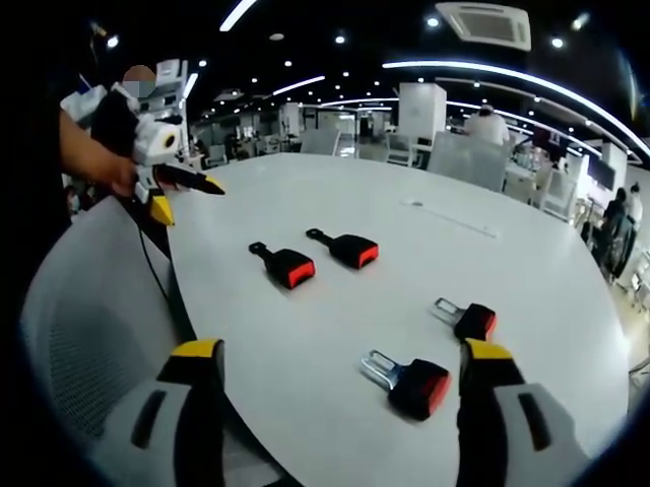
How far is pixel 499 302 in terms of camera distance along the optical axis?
0.811ft

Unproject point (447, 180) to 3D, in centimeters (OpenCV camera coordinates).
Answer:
(57.8, -34.6, 93.2)

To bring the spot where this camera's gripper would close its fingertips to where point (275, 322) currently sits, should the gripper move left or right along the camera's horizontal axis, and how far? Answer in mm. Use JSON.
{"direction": "left", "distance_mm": 72}

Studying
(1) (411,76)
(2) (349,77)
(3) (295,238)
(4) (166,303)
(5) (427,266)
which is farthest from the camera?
(2) (349,77)

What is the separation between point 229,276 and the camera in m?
0.314

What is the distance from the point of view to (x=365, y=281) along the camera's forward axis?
12.01 inches

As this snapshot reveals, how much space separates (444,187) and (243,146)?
19.762ft

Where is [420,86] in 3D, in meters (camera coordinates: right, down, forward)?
(2.076, -3.810, 3.656)

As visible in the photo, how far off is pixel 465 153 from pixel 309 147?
4.206 ft

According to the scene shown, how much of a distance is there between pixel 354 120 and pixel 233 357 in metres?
6.714

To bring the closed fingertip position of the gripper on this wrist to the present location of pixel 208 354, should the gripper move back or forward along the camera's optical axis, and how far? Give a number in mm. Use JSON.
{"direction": "back", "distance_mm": 46}

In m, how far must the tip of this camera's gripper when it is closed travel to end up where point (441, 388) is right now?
0.105

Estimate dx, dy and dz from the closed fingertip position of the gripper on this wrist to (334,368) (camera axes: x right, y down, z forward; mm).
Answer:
(-2, 58, 65)

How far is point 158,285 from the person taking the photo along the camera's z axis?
25.8cm

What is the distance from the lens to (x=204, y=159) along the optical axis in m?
3.787

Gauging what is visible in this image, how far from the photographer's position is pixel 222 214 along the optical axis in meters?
0.542

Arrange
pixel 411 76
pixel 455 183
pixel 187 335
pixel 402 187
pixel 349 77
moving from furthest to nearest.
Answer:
pixel 349 77
pixel 411 76
pixel 455 183
pixel 402 187
pixel 187 335

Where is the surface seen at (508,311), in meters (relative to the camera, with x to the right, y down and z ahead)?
(0.261, 0.094, 0.229)

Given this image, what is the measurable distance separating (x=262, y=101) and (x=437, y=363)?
755.3cm

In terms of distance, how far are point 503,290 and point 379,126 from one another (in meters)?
6.345

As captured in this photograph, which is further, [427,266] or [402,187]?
[402,187]

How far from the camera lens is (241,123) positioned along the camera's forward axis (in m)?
5.532

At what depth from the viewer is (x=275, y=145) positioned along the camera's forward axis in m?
5.090

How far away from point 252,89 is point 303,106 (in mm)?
1730

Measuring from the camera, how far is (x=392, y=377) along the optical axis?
174 mm

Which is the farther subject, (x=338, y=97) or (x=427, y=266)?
(x=338, y=97)

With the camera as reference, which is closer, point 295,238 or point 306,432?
point 306,432
